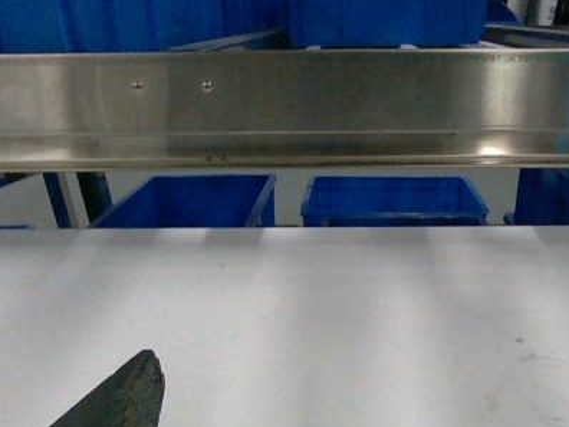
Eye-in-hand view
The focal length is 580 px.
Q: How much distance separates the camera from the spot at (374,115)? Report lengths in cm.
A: About 48.7 cm.
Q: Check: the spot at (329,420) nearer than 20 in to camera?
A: yep
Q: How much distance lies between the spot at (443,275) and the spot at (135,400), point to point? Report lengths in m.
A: About 0.436 m, straight-line.
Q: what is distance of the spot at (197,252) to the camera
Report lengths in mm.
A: It's about 558 mm away.
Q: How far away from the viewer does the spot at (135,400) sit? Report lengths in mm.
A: Close to 89 mm.
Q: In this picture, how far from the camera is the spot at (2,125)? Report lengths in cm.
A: I'd say 52.0 cm.
